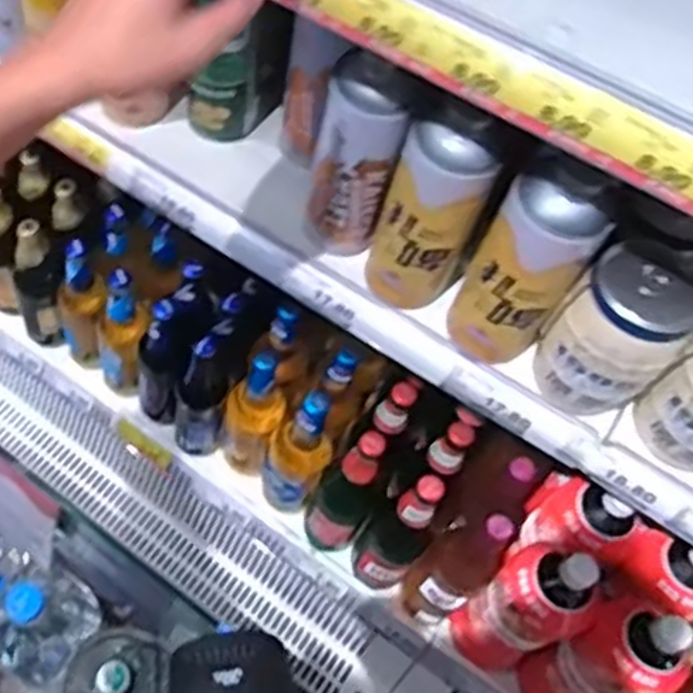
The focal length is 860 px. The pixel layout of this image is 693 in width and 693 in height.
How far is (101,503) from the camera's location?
1347mm

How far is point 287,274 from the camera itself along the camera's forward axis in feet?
2.985

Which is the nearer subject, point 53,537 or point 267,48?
point 267,48

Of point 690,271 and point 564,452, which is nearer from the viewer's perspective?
point 690,271

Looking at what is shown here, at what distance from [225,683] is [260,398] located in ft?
2.057

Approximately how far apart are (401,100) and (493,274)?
16.8 cm

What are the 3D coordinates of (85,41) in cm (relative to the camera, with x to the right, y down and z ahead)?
(-13.6, -16.0, 42.3)

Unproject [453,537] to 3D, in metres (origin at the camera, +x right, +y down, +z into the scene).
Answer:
(0.117, 0.217, 1.048)

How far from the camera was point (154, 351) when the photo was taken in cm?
111.5

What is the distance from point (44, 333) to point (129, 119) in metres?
0.450

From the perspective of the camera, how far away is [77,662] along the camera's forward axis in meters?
1.241

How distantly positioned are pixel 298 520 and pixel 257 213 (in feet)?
1.557

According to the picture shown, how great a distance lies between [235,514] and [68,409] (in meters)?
0.297

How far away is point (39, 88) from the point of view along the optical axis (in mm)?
420

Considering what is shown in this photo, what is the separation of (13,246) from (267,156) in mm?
426

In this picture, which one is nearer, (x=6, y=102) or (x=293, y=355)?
(x=6, y=102)

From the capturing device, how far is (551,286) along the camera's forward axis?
748 mm

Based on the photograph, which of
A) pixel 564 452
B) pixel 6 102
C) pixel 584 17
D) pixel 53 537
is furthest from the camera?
pixel 53 537

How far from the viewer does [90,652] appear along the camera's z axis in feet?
4.030

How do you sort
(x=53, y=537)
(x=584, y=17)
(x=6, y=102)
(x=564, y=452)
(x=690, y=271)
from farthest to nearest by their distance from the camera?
(x=53, y=537) > (x=564, y=452) > (x=690, y=271) > (x=584, y=17) > (x=6, y=102)

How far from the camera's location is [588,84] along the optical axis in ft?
1.820

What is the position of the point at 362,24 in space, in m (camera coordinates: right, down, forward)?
(0.011, -0.226, 0.592)

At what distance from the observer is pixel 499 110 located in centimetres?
58.6
